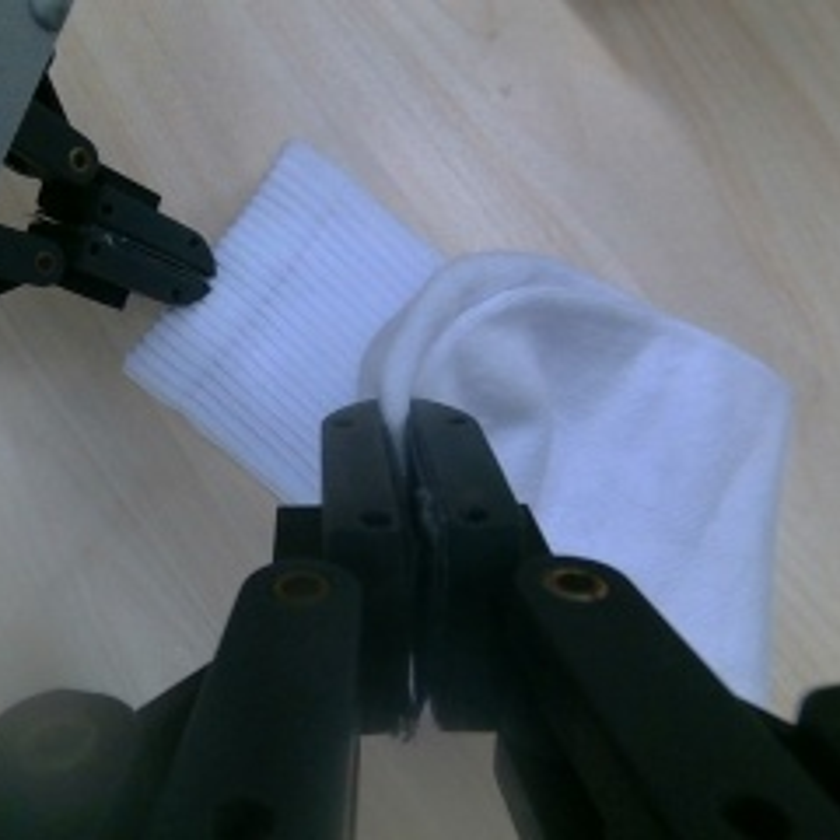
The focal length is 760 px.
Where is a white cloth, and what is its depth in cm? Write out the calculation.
Position in the image: (631, 411)
Opposite edges: (219, 288), (773, 541)
Apparent size = √((773 − 219)² + (541 − 288)²) = 609 px
Real size ≈ 15.1 cm
Distance from the camera = focal length × real size ÷ apparent size = 760 × 15.1 ÷ 609 = 18.8 cm
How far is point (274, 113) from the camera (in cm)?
20.6
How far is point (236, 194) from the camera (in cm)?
20.7
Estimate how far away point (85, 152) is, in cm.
15.8
